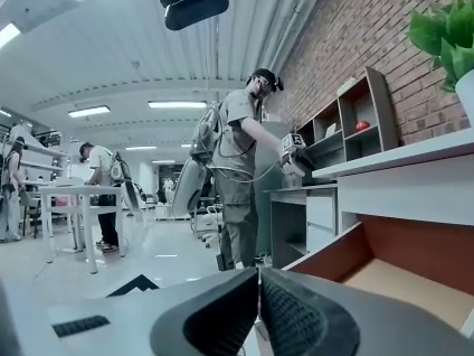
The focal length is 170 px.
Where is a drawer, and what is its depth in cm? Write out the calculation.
Position in the image: (320, 207)
Edge pixels: (320, 196), (320, 225)
Size in pixels = 225 - 196 = 29 px
Actual size ≈ 12.4 cm
Distance from the camera = focal length * actual size / size in pixels = 170 * 12.4 / 29 = 72.7 cm
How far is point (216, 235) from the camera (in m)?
2.48
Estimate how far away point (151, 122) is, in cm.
399.1
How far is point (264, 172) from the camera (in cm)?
169.9
